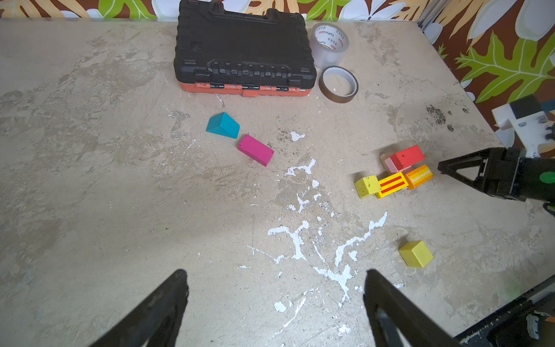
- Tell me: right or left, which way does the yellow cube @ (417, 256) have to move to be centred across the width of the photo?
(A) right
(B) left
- B
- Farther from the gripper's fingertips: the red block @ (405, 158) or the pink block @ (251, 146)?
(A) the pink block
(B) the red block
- B
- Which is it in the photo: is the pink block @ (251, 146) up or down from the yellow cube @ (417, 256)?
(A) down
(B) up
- B
